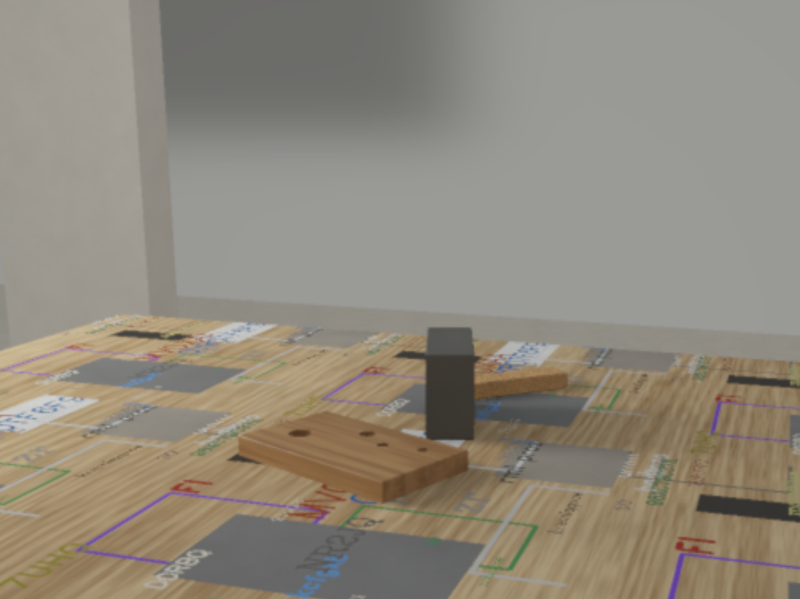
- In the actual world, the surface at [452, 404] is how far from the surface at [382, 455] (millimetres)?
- 67 millimeters
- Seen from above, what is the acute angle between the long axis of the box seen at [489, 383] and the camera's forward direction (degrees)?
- 68 degrees
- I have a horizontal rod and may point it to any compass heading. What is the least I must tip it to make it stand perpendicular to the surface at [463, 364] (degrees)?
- 1 degree
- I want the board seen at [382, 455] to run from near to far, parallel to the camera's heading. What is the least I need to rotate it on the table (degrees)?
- 46 degrees
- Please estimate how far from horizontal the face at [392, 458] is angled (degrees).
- 0 degrees
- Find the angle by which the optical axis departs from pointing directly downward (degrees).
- 80 degrees
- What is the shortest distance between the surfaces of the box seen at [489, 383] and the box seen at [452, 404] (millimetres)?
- 10 millimeters
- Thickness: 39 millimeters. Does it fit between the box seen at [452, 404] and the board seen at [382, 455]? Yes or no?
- no
